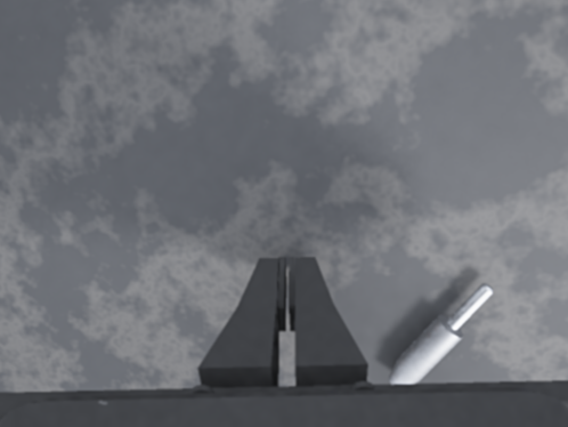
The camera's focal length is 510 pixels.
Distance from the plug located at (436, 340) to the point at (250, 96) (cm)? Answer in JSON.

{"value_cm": 9.5}

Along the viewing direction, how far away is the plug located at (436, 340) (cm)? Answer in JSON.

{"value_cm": 16.0}

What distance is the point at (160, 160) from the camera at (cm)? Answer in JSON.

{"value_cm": 15.8}

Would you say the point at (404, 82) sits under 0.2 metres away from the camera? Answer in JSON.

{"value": true}

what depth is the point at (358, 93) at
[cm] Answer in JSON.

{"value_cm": 14.2}

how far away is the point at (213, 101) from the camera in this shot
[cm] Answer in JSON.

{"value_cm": 14.9}

